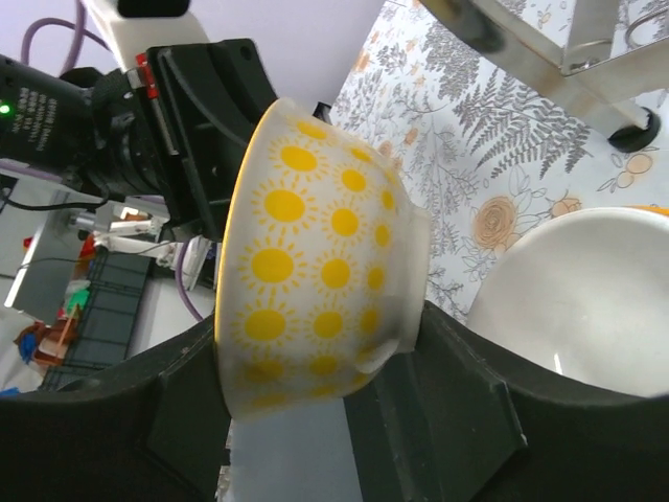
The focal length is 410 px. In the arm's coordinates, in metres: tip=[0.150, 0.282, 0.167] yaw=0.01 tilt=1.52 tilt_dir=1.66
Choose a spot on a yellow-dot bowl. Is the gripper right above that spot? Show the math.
Yellow-dot bowl: pixel (324, 267)
Going straight down, the gripper lands at: (586, 376)
Offset right in the image ≈ 0.036 m (measured parallel to the ground, though from here the point appears left of the landing spot)
Offset up in the image ≈ -0.009 m (measured parallel to the ground, though from here the point appears above the landing spot)
Image right, in the arm's axes = (cos(yaw), sin(yaw)) = (cos(0.01), sin(0.01)) = (1.000, 0.010)
Image up, in the arm's axes = (-sin(yaw), cos(yaw)) = (-0.010, 1.000)
Move = offset right * image right + offset up * image up = 0.036 * (1.000, 0.010) + (-0.009) * (-0.010, 1.000) = (0.036, -0.009) m
Goal = tip + move = (0.150, 0.282) + (0.036, -0.009) = (0.186, 0.273) m
Length of the move = sqrt(0.036^2 + (-0.009)^2) = 0.037 m
Lined up (within 0.02 m)? 0.037 >= 0.02, so no
